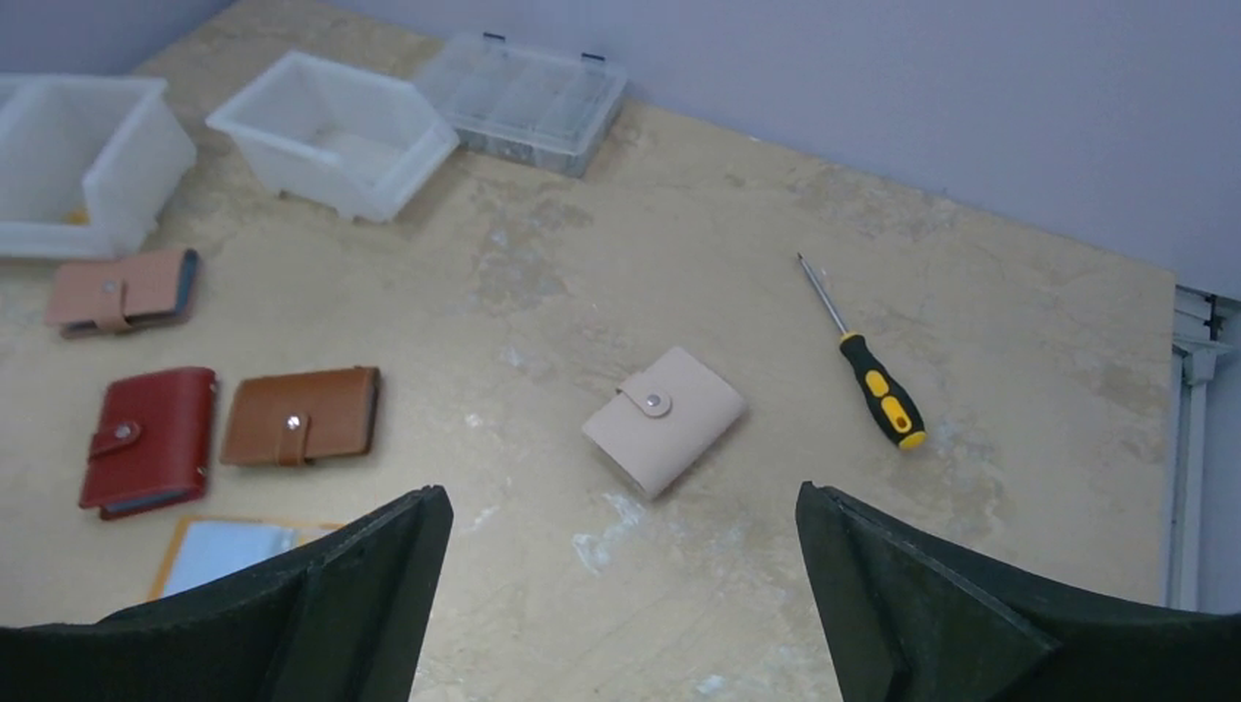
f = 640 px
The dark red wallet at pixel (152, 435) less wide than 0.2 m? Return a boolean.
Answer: true
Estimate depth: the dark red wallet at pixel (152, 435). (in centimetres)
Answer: approx. 46.2 cm
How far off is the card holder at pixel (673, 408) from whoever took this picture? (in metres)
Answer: approx. 0.471 m
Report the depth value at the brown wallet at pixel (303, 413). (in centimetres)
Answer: approx. 46.9 cm
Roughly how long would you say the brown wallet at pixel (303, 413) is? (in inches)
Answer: approx. 4.3 in
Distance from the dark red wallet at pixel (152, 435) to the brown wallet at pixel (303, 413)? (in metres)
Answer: approx. 0.110 m
